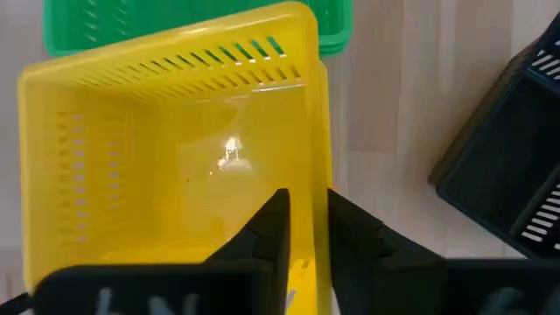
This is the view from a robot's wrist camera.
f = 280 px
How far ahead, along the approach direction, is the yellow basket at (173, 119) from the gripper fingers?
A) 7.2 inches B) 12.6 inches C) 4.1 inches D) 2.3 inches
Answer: C
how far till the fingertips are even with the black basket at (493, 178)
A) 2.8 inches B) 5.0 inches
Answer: B
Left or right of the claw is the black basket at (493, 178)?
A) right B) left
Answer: A
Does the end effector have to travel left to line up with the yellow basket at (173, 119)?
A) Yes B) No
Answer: A
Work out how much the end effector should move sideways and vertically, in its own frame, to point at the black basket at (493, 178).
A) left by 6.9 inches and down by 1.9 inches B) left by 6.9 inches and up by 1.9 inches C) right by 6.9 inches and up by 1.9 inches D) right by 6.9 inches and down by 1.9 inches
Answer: D
